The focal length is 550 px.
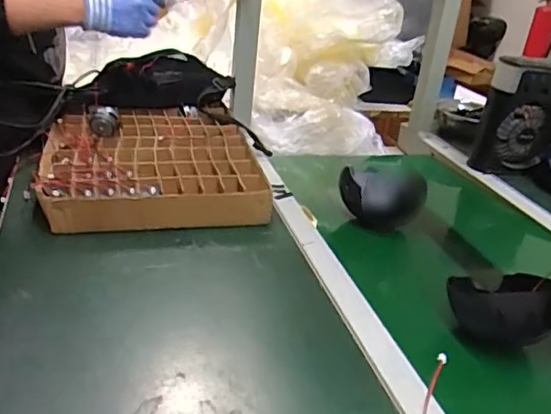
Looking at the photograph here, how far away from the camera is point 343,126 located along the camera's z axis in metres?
1.213

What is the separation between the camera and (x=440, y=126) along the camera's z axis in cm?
129.4

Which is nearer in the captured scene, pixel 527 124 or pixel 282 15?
pixel 527 124

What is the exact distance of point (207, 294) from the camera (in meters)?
0.654

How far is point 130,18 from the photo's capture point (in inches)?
31.84

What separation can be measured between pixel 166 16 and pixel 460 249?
3.768ft

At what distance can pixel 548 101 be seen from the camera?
3.406 ft

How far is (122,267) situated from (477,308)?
423 mm

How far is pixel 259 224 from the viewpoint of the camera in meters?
0.812

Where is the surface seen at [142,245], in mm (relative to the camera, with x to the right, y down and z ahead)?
(-178, 51, 744)

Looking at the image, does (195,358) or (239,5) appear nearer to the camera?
(195,358)

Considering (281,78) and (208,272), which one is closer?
(208,272)

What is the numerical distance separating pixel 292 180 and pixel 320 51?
35.9 cm

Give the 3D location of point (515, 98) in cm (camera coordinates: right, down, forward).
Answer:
(45.4, -20.5, 104.2)

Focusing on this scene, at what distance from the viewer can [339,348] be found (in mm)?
591

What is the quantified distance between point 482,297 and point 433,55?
822 millimetres

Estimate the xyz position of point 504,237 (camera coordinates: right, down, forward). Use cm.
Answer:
(48.5, 6.6, 116.7)

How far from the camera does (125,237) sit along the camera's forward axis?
76.1 centimetres

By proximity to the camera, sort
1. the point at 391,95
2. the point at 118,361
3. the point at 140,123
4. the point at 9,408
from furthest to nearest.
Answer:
1. the point at 391,95
2. the point at 140,123
3. the point at 118,361
4. the point at 9,408

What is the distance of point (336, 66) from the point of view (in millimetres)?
1311

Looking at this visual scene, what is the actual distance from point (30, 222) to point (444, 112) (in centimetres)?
93.7

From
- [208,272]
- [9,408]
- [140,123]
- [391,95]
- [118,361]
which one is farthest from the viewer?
[391,95]
